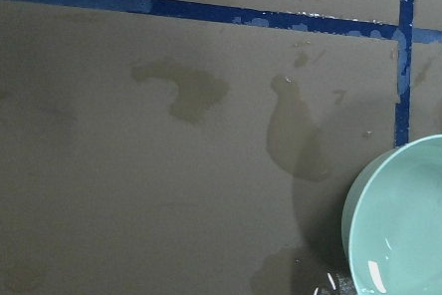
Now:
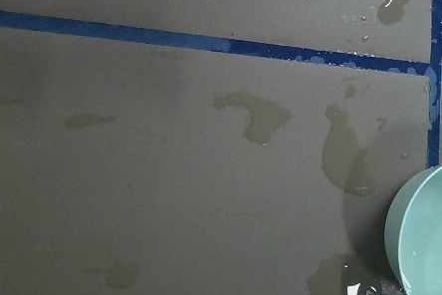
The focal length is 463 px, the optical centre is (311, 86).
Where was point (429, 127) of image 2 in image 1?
[397, 100]
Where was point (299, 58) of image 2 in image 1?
[238, 20]
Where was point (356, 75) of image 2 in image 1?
[309, 40]
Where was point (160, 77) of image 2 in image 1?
[65, 44]
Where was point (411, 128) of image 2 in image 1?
[375, 101]
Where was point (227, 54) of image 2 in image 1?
[148, 15]
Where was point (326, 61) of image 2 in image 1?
[271, 23]
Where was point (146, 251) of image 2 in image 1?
[53, 249]
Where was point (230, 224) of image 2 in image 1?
[155, 216]
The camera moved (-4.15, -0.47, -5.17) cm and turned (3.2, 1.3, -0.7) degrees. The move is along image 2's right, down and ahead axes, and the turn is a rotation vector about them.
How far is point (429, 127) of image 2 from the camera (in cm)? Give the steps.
In image 1: (397, 100)
Lens distortion: small
Corrected for the turn = (397, 100) rotated by (-3.2, -1.3, 0.7) degrees = (386, 127)
Shift in x = 386 - 429 = -43 px
Pixels from centre = 386 - 311 = 75 px
Depth = (focal length * move right - pixels from centre * move ahead) / shift = (463 * (-4.15) - 75 * (-5.17)) / (-43) = (-1921.45 - (-387.75)) / (-43) = -1533.7 / (-43) = 35.7 cm
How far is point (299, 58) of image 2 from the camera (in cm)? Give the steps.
In image 1: (238, 20)
Lens distortion: small
Corrected for the turn = (238, 20) rotated by (-3.2, -1.3, 0.7) degrees = (228, 45)
Shift in x = 228 - 299 = -71 px
Pixels from centre = 228 - 311 = -83 px
Depth = (focal length * move right - pixels from centre * move ahead) / shift = (463 * (-4.15) - (-83) * (-5.17)) / (-71) = (-1921.45 - 429.11) / (-71) = -2350.56 / (-71) = 33.1 cm
